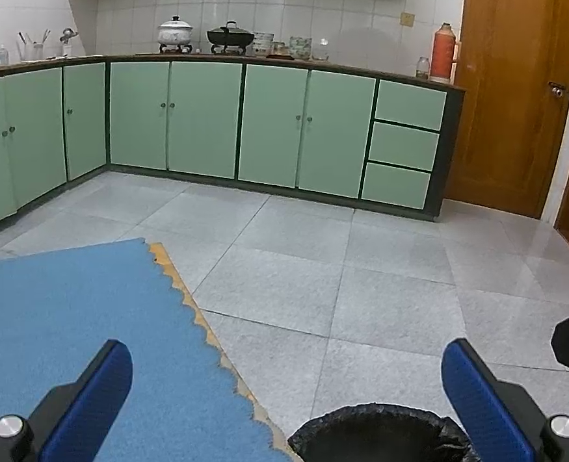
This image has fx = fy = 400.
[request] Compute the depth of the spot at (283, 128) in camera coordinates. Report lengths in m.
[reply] From where the picture was taken, the spot at (283, 128) is about 2.15 m away.
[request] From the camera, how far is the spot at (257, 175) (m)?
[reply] The spot at (257, 175) has a depth from the camera of 2.30 m.
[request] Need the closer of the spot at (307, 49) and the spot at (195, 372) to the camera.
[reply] Of the spot at (307, 49) and the spot at (195, 372), the camera is closer to the spot at (195, 372).
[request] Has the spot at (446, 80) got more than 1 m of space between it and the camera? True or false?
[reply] true
